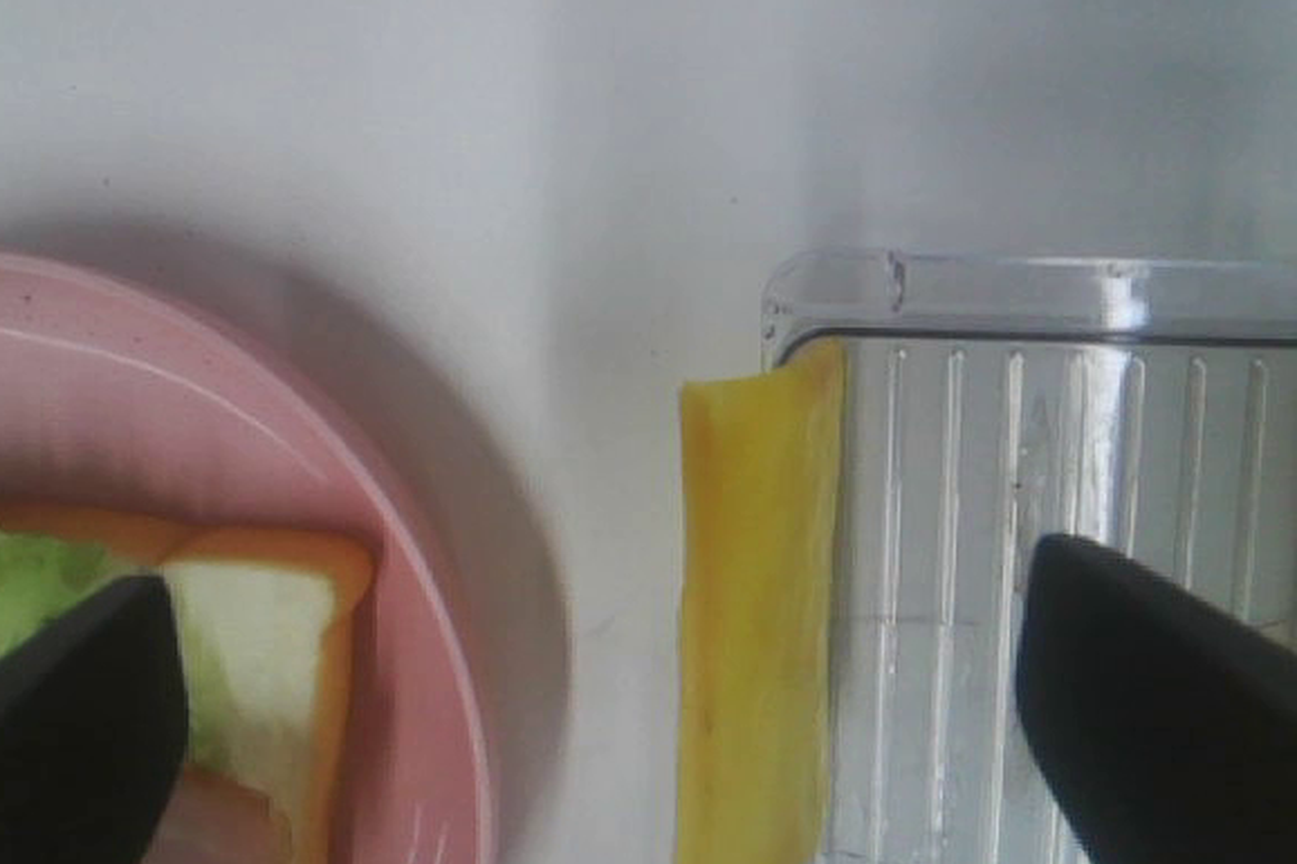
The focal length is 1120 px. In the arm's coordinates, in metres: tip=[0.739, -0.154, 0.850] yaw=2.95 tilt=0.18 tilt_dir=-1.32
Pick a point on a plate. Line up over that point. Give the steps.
Plate: at (19, 373)
Where the gripper would land: (608, 386)
Error right in the image ≈ -0.122 m
Error up in the image ≈ 0.000 m
Image right, in the arm's axes = (cos(yaw), sin(yaw)) = (cos(2.95), sin(2.95)) = (-0.982, 0.190)
Image up, in the arm's axes = (-sin(yaw), cos(yaw)) = (-0.190, -0.982)
Move = error right · image right + error up · image up = -0.122 · (-0.982, 0.190) + 0.000 · (-0.190, -0.982) = (0.120, -0.023) m
Goal = tip + move = (0.739, -0.154) + (0.120, -0.023) = (0.859, -0.177) m
Distance to move = √(0.120² + (-0.023)²) = 0.122 m
Already lined up (within 0.02 m)? 0.122 ≥ 0.02, so no
